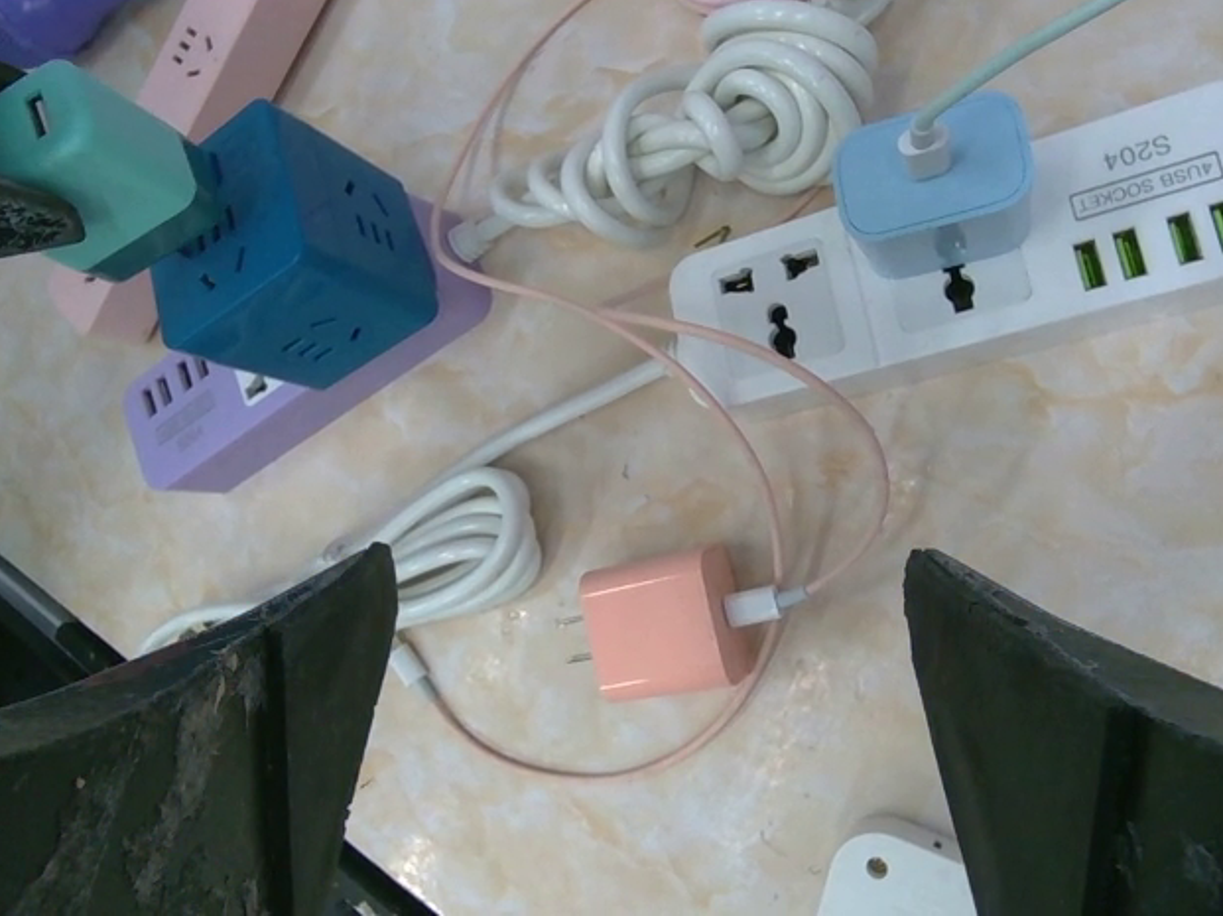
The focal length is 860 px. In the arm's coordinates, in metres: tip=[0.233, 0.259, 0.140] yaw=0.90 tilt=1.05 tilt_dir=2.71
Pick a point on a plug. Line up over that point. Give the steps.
Plug: at (60, 136)
Where the gripper would land: (810, 566)
Offset right in the image ≈ -0.134 m
Offset up in the image ≈ 0.093 m
Image right, in the arm's axes = (cos(yaw), sin(yaw)) = (cos(0.90), sin(0.90)) = (0.622, 0.783)
Image up, in the arm's axes = (-sin(yaw), cos(yaw)) = (-0.783, 0.622)
Move = offset right × image right + offset up × image up = -0.134 × (0.622, 0.783) + 0.093 × (-0.783, 0.622) = (-0.156, -0.047) m
Goal = tip + move = (0.233, 0.259) + (-0.156, -0.047) = (0.077, 0.212) m
Distance to move = √((-0.156)² + (-0.047)²) = 0.163 m
Already lined up (within 0.02 m)? 0.163 ≥ 0.02, so no
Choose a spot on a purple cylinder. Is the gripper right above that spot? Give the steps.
Purple cylinder: at (30, 14)
Where the gripper would land: (810, 566)
Offset right in the image ≈ -0.341 m
Offset up in the image ≈ 0.244 m
Image right, in the arm's axes = (cos(yaw), sin(yaw)) = (cos(0.90), sin(0.90)) = (0.622, 0.783)
Image up, in the arm's axes = (-sin(yaw), cos(yaw)) = (-0.783, 0.622)
Move = offset right × image right + offset up × image up = -0.341 × (0.622, 0.783) + 0.244 × (-0.783, 0.622) = (-0.403, -0.115) m
Goal = tip + move = (0.233, 0.259) + (-0.403, -0.115) = (-0.170, 0.144) m
Distance to move = √((-0.403)² + (-0.115)²) = 0.419 m
Lined up (within 0.02 m)? 0.419 ≥ 0.02, so no
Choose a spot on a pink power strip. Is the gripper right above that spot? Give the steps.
Pink power strip: at (251, 10)
Where the gripper would land: (810, 566)
Offset right in the image ≈ -0.212 m
Offset up in the image ≈ 0.216 m
Image right, in the arm's axes = (cos(yaw), sin(yaw)) = (cos(0.90), sin(0.90)) = (0.622, 0.783)
Image up, in the arm's axes = (-sin(yaw), cos(yaw)) = (-0.783, 0.622)
Move = offset right × image right + offset up × image up = -0.212 × (0.622, 0.783) + 0.216 × (-0.783, 0.622) = (-0.301, -0.032) m
Goal = tip + move = (0.233, 0.259) + (-0.301, -0.032) = (-0.068, 0.227) m
Distance to move = √((-0.301)² + (-0.032)²) = 0.303 m
Lined up (within 0.02 m)? 0.303 ≥ 0.02, so no
